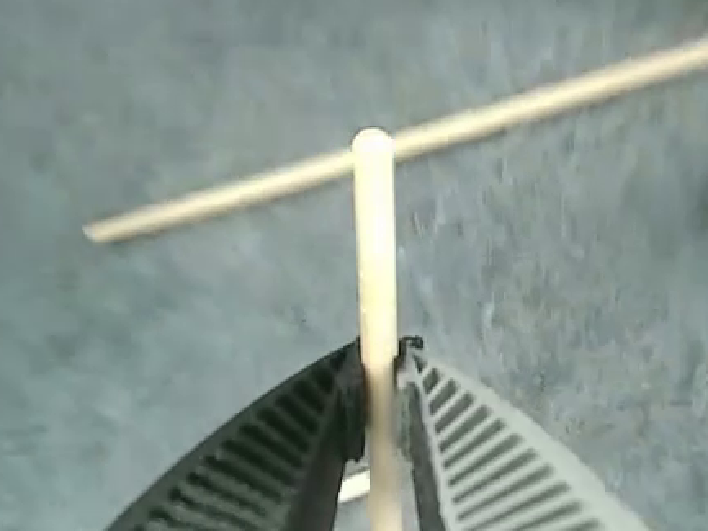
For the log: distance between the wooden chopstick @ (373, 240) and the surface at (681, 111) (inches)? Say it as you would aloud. five inches
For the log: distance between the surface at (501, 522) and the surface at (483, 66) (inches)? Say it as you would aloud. six inches
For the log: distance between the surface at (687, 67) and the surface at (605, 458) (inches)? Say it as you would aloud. five inches
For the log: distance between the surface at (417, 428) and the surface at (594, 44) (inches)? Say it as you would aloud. six inches
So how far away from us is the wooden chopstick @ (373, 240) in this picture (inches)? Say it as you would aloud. five inches
